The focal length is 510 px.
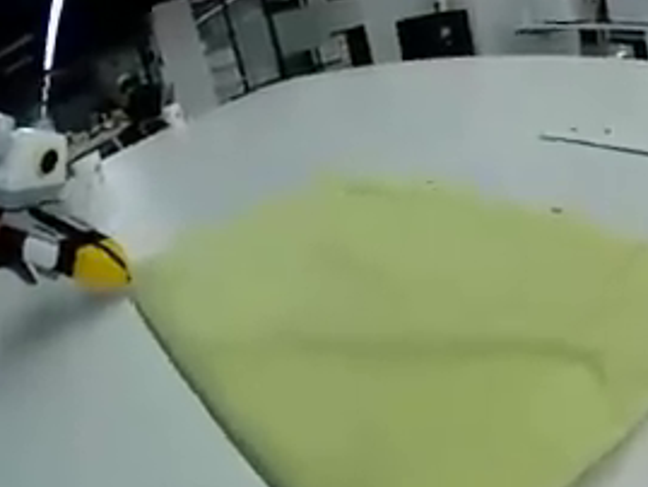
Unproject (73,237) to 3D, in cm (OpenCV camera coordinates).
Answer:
(-21.0, -1.5, 39.1)

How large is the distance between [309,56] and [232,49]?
948 mm

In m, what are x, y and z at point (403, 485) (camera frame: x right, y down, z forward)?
(0.023, 0.074, 0.143)

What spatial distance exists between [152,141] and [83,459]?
4.458 feet

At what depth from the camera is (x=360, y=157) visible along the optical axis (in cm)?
53.5

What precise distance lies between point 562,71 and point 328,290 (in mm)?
771

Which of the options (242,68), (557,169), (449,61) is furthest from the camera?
(242,68)

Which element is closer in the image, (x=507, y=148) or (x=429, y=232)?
(x=429, y=232)

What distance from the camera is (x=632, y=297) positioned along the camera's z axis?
0.650 ft

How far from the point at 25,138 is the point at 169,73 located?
589.1 cm

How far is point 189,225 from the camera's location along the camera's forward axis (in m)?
0.501

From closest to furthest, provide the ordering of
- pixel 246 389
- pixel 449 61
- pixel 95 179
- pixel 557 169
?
1. pixel 246 389
2. pixel 557 169
3. pixel 95 179
4. pixel 449 61

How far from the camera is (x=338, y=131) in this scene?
0.702m

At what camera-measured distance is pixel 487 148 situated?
1.512ft

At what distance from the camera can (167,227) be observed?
523 millimetres

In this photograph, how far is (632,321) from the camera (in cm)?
18.3

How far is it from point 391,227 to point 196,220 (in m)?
0.244

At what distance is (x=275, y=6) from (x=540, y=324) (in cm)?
636.0

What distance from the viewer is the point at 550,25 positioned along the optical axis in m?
2.268

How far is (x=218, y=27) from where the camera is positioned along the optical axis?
19.025 feet

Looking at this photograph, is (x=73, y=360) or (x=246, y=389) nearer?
(x=246, y=389)

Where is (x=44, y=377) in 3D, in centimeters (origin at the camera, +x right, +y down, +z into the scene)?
(-20.3, 8.0, 31.6)

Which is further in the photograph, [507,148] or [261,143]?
[261,143]
